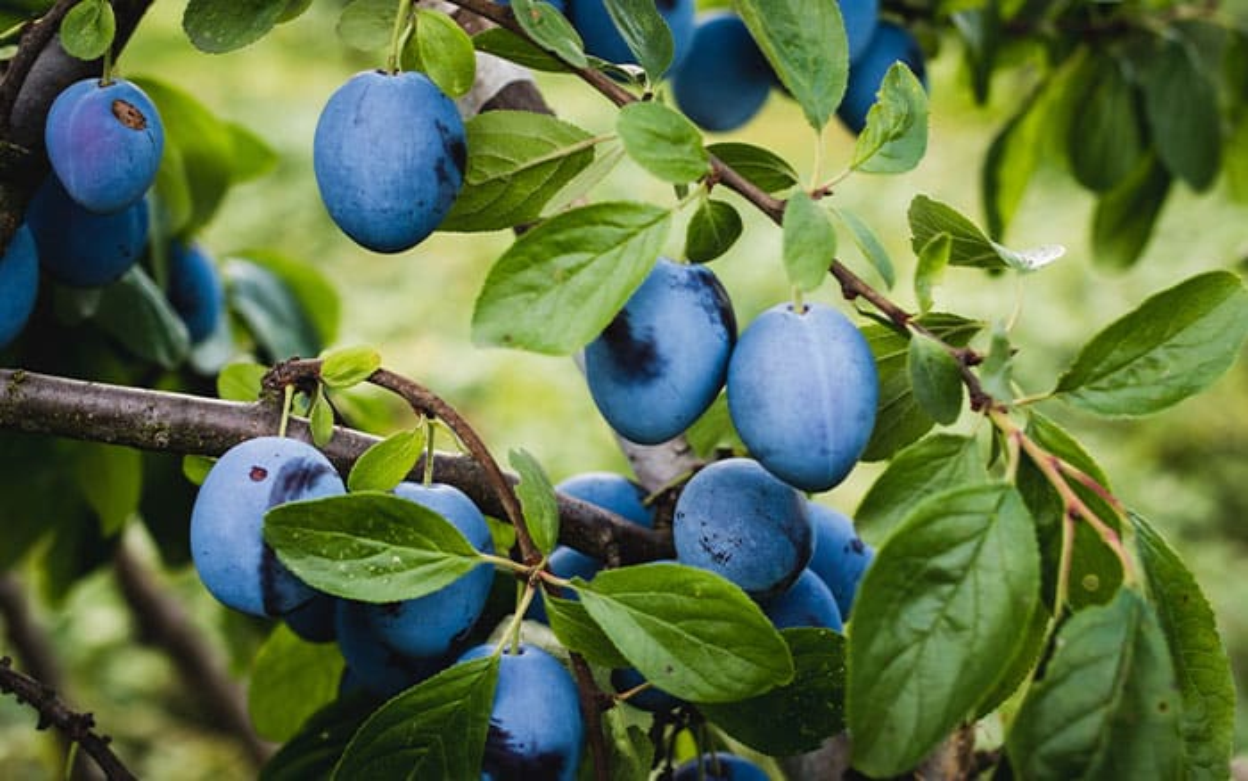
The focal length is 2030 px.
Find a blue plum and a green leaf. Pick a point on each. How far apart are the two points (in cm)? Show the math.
Blue plum: at (803, 394), depth ≈ 44.3 cm
Green leaf: at (936, 623), depth ≈ 41.1 cm
Offset across the image ≈ 5.2 cm
Depth offset = 44.3 - 41.1 = 3.2 cm
Total distance = sqrt(offset across the image^2 + depth offset^2) = sqrt(5.2^2 + 3.2^2) = 6.1 cm
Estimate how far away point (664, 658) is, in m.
0.453
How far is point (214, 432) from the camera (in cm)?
50.1
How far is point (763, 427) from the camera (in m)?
0.448
